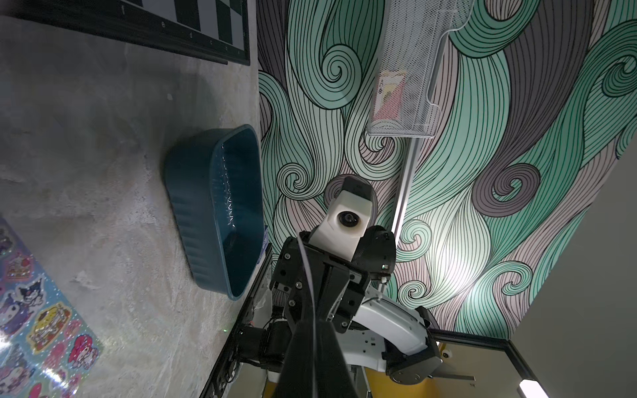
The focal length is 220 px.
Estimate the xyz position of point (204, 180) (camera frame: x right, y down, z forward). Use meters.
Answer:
(-0.125, -0.024, 0.253)

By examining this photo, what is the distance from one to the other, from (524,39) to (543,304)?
2.567ft

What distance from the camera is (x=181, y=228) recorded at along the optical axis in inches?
11.38

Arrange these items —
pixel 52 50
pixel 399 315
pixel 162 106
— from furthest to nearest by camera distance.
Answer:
1. pixel 399 315
2. pixel 162 106
3. pixel 52 50

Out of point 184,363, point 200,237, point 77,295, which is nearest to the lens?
point 77,295

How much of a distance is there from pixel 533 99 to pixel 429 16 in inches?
13.50

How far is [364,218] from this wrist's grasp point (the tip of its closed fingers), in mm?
133

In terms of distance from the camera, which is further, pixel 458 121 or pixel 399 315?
pixel 458 121

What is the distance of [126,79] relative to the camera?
20.7 cm

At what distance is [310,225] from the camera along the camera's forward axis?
2.486 ft

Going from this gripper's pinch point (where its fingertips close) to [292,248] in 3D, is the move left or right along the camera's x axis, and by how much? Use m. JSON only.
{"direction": "left", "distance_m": 0.025}

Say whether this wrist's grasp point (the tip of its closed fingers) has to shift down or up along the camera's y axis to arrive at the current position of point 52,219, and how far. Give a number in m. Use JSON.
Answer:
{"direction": "up", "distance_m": 0.039}

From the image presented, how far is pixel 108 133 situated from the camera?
19.7cm

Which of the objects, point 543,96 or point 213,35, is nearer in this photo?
point 213,35

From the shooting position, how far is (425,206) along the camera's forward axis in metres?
0.686

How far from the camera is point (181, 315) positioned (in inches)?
12.78

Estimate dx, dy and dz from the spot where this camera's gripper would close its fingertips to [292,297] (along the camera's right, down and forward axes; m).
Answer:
(-0.023, 0.045, 0.145)

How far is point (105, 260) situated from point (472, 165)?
77.7cm

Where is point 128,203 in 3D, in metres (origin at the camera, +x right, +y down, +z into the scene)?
(-0.185, 0.001, 0.221)

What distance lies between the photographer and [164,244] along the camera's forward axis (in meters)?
0.276

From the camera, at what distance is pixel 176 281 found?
12.03 inches

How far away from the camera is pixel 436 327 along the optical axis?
872 millimetres

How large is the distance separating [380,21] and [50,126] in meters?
0.609

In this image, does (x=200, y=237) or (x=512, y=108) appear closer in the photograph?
(x=200, y=237)

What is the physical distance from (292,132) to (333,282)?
501mm

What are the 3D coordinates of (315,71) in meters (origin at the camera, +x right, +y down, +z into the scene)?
(0.002, -0.316, 0.575)

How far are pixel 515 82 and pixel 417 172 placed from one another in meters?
0.290
